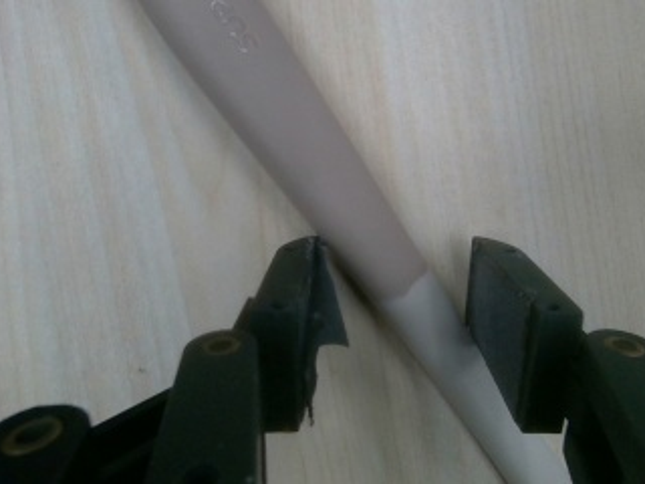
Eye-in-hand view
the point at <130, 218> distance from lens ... 4 inches
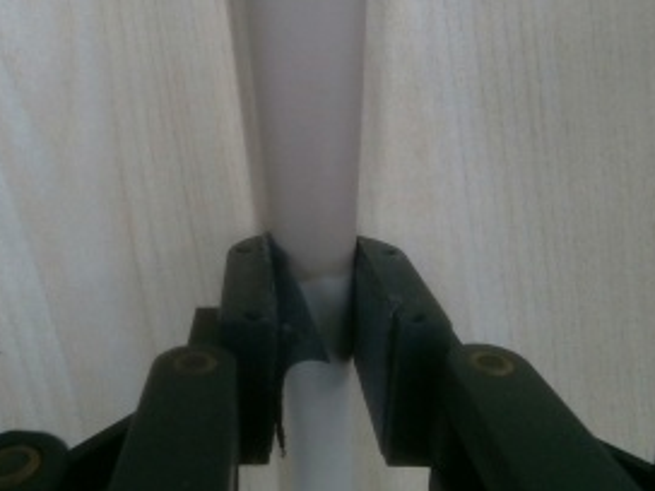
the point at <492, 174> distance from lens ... 4 inches
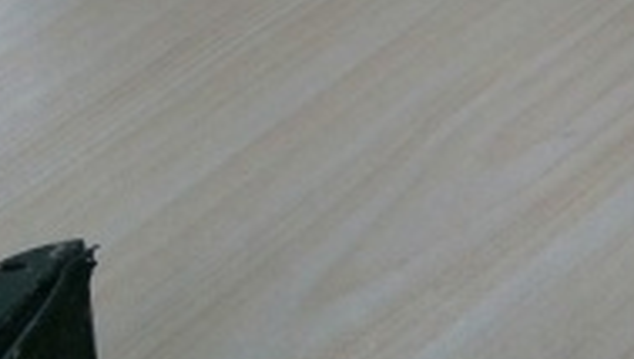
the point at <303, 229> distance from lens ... 6 inches
